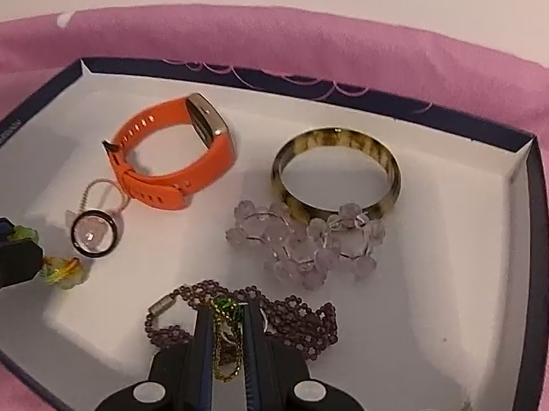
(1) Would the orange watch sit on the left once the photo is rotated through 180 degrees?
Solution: No
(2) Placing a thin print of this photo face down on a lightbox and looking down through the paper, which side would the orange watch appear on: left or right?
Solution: Right
